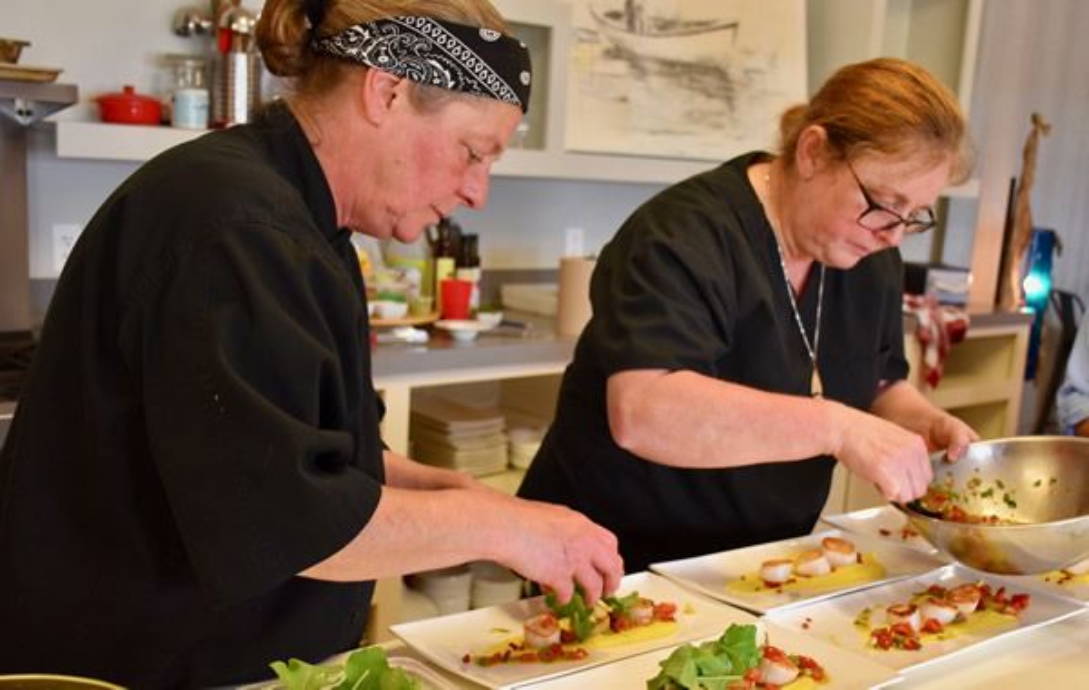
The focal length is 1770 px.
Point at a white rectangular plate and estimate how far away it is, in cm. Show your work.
Position in the image: (770, 600)
Edge pixels: (650, 567), (941, 560)
Size in pixels = √((941 - 650)² + (567 - 560)²) = 291 px
True size ≈ 39.8 cm
Distance = focal length × true size / size in pixels = 1770 × 39.8 / 291 = 242.1 cm
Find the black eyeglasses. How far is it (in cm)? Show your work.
Position in the image: (890, 216)
Edge pixels: (848, 169), (928, 229)
Size in pixels = √((928 - 848)² + (229 - 169)²) = 100 px
True size ≈ 14.1 cm
Distance = focal length × true size / size in pixels = 1770 × 14.1 / 100 = 249.6 cm
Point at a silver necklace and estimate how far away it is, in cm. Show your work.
Position in the image: (795, 309)
Edge pixels: (768, 173), (823, 396)
Size in pixels = √((823 - 768)² + (396 - 173)²) = 230 px
True size ≈ 34.6 cm
Distance = focal length × true size / size in pixels = 1770 × 34.6 / 230 = 266.3 cm
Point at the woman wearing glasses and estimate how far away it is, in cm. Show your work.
Position in the image: (763, 333)
Edge pixels: (621, 551), (930, 75)
Size in pixels = √((930 - 621)² + (551 - 75)²) = 568 px
True size ≈ 80.4 cm
Distance = focal length × true size / size in pixels = 1770 × 80.4 / 568 = 250.5 cm
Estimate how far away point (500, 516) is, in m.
1.994
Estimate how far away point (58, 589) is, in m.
1.962
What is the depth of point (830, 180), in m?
2.503
